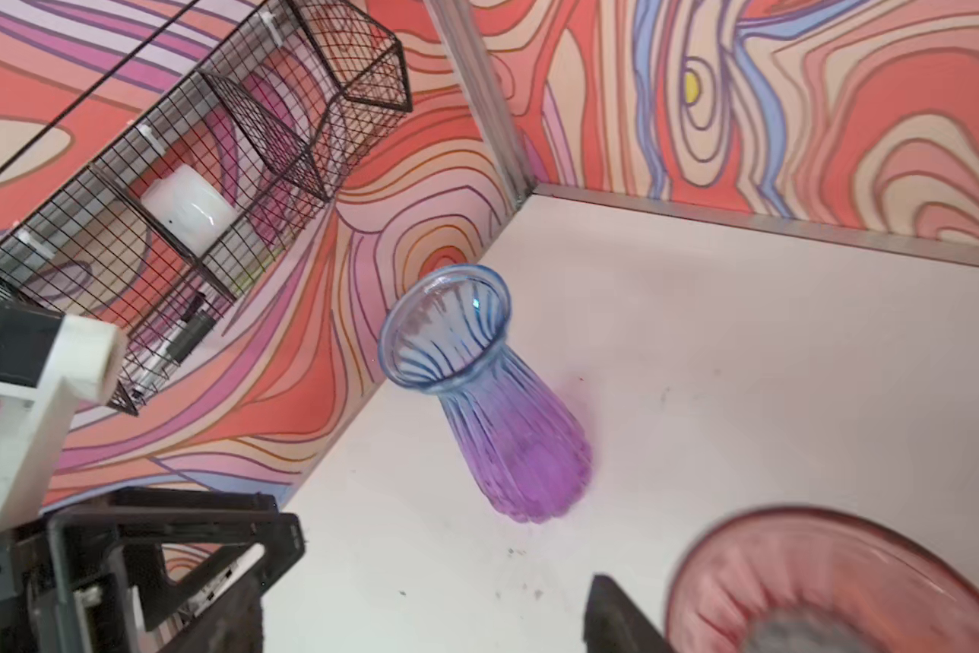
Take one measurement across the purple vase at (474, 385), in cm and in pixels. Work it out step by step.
Physical size ~ 22.9 cm
Edge pixels: (419, 281), (546, 518)
Apparent size = sqrt((546 - 419)**2 + (518 - 281)**2) = 269 px
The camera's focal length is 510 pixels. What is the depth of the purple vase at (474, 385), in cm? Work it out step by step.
Distance = focal length * physical size / apparent size = 510 * 22.9 / 269 = 43.4 cm
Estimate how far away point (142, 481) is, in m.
0.58
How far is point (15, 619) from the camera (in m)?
0.17
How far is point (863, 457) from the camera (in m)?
0.37
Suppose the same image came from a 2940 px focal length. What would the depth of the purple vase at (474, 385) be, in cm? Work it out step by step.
Distance = focal length * physical size / apparent size = 2940 * 22.9 / 269 = 250.3 cm
